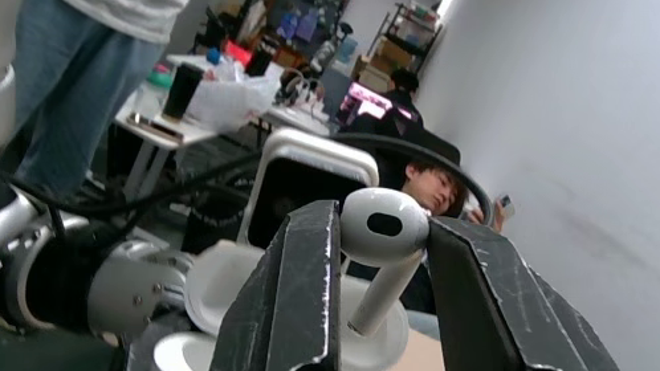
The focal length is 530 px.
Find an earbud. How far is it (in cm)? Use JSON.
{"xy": [383, 220], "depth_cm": 10.3}
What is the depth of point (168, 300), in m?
0.262
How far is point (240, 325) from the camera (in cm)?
6.5
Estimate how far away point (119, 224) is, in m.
0.313
